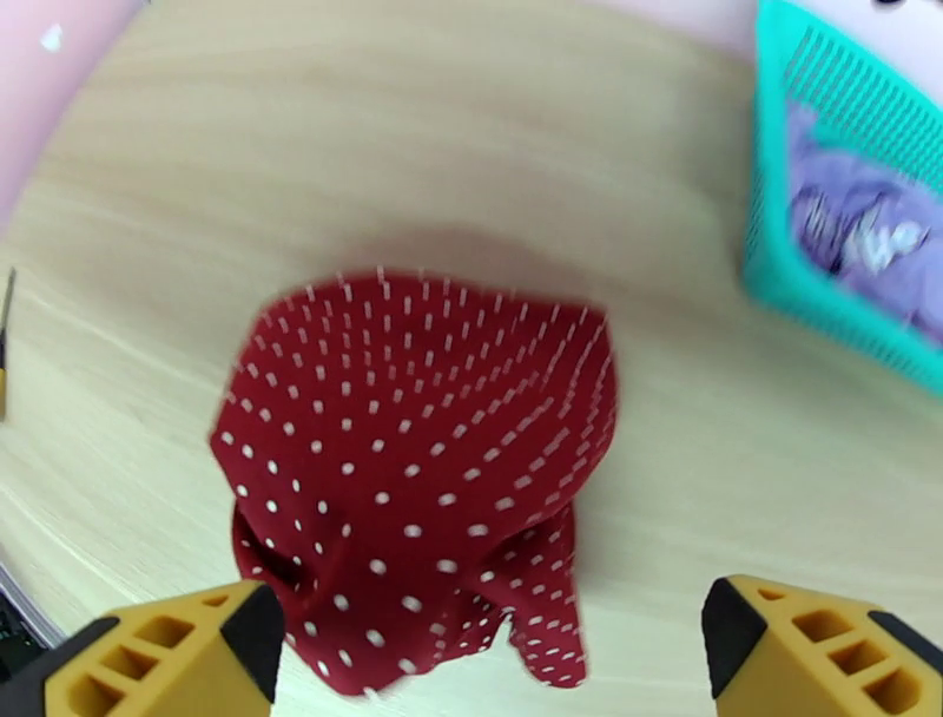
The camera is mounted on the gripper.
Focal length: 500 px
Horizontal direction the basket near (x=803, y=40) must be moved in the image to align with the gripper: left.
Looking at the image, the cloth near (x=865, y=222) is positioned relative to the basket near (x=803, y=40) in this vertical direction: down.
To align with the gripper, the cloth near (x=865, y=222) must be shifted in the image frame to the left.
